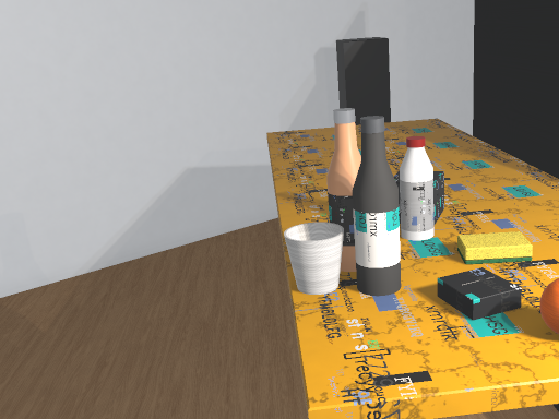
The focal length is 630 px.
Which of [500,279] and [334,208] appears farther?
[334,208]

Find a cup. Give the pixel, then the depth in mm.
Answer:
(316, 255), 822 mm

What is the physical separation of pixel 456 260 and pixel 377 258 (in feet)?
0.577

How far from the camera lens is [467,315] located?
0.742 metres

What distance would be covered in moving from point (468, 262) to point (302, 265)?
0.826 ft

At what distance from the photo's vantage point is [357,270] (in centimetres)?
83.9

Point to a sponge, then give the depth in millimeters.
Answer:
(494, 248), 888 millimeters

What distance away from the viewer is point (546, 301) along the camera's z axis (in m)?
0.666

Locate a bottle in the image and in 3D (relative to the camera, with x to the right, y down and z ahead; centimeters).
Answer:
[376, 215], at (12.3, 0.7, 79.4)

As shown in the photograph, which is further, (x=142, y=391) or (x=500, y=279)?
(x=142, y=391)

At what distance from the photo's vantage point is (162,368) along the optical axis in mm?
2137

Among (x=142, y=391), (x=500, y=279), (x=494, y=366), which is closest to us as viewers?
(x=494, y=366)

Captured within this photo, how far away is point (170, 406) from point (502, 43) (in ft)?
4.867

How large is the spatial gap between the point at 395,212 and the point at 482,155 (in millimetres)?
861

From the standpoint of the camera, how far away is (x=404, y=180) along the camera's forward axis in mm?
999

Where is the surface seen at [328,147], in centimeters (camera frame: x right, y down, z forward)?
(14.2, -17.8, 182.7)

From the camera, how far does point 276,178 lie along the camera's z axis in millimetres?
1515

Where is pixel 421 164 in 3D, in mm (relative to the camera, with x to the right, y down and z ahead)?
(226, -72, 985)

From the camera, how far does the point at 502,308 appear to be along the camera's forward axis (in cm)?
74.3

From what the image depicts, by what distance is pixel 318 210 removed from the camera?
4.041 ft

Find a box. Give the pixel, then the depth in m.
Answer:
[478, 292], 0.743 m
